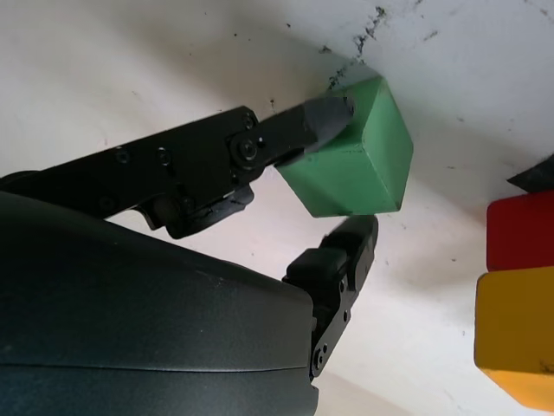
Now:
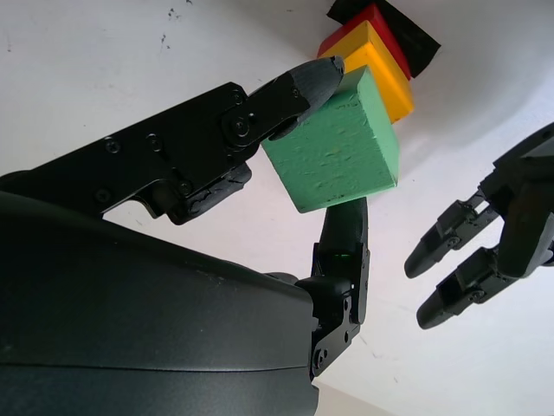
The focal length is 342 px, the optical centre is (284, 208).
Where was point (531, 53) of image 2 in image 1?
out of view
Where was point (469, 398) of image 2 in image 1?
out of view
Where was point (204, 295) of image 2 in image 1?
on the gripper
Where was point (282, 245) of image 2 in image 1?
[375, 326]
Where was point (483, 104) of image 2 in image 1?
out of view
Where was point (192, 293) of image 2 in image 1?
on the gripper
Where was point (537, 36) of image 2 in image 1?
out of view
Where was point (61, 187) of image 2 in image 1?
on the gripper
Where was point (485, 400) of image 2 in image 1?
out of view
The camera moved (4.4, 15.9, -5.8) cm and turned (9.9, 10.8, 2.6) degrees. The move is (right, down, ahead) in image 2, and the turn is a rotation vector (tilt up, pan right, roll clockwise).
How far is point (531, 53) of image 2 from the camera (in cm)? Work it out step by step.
In image 1: out of view, so can't triangulate
Depth ~ 24.5 cm
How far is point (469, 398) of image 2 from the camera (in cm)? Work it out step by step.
In image 1: out of view, so can't triangulate
Depth ~ 63.0 cm
